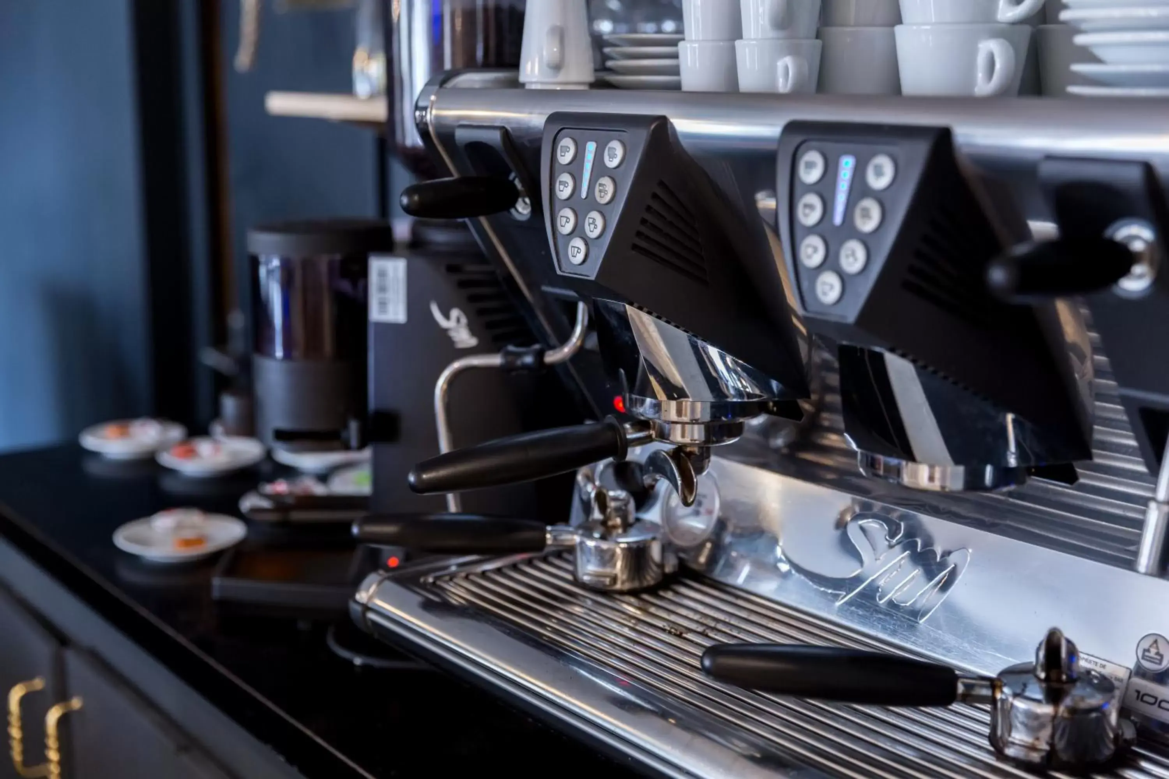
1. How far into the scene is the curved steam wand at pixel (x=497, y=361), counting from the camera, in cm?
152.9 cm
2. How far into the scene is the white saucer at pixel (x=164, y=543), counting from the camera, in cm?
186.1 cm
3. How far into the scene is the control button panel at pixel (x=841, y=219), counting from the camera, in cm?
101.3 cm
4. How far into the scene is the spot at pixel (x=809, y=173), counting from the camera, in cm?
103.1 cm
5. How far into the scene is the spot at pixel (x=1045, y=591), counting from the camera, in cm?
119.9 cm
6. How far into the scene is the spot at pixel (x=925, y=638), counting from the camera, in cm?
126.2 cm
